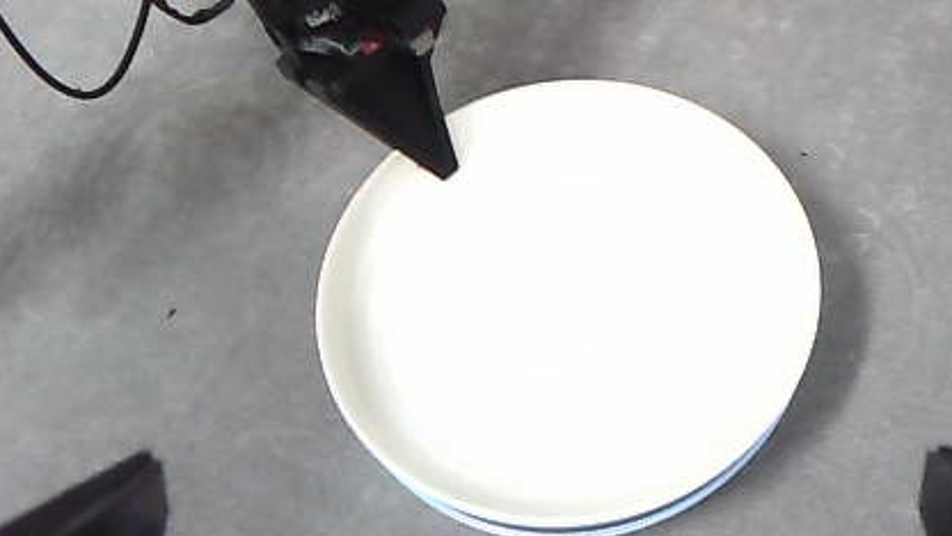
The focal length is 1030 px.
lateral move to align with the white plate at (566, 328): 1.0 centimeters to the right
measured depth of the white plate at (566, 328): 44.1 centimeters
